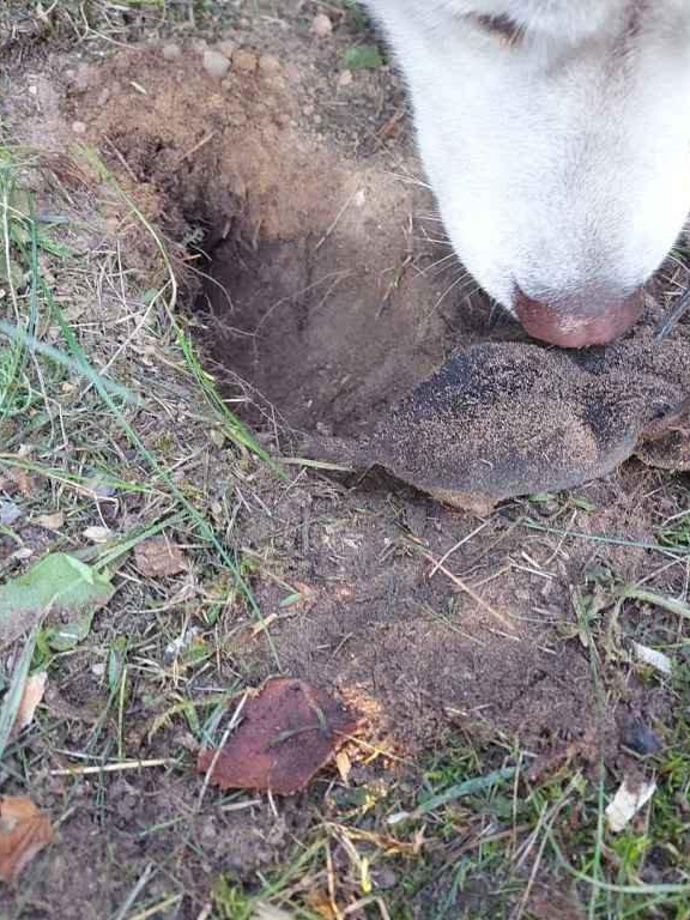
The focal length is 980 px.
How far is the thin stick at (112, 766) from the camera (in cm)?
22.5
